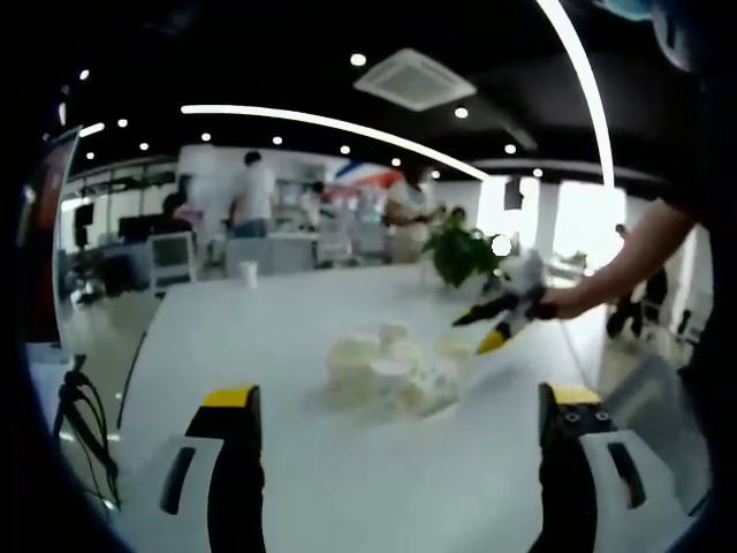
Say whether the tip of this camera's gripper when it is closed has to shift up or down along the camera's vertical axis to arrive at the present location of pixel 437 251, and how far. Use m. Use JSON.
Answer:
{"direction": "up", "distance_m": 0.167}

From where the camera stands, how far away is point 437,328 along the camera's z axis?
0.65 meters

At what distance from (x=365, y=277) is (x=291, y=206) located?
4340 millimetres

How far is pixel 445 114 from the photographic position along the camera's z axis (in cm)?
315.9

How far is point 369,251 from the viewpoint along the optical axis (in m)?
2.72

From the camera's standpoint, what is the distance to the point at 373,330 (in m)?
0.61

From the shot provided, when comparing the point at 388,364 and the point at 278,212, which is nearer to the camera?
the point at 388,364

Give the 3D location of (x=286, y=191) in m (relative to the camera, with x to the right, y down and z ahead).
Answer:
(-2.219, -1.880, 4.528)

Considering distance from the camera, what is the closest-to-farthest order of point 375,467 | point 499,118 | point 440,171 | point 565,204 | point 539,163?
1. point 375,467
2. point 499,118
3. point 539,163
4. point 565,204
5. point 440,171

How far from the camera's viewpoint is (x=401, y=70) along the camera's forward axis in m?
1.61

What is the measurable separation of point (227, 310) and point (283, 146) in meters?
4.98

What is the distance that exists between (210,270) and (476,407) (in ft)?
9.92

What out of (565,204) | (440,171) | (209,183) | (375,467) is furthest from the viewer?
(440,171)

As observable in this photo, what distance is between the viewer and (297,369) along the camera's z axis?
412 mm

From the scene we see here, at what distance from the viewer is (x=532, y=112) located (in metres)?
2.38

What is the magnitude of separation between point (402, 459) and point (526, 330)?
583 mm

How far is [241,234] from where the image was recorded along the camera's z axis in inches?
79.25

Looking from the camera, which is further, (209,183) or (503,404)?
(209,183)

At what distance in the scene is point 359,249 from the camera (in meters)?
2.66

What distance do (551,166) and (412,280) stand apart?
4526 millimetres

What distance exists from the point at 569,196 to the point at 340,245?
15.735ft

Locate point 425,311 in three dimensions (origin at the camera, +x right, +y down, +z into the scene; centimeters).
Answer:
(10.5, 9.4, 77.3)

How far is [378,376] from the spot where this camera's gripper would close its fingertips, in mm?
195

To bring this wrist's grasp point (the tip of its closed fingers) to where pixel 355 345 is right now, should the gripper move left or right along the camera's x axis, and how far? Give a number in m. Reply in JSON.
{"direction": "left", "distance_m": 0.056}

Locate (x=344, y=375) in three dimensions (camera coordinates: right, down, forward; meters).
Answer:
(-0.065, 0.127, 0.314)

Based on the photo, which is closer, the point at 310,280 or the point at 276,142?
the point at 310,280

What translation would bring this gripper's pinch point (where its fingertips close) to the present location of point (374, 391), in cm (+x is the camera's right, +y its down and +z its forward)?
(-2.2, 9.8, 18.7)
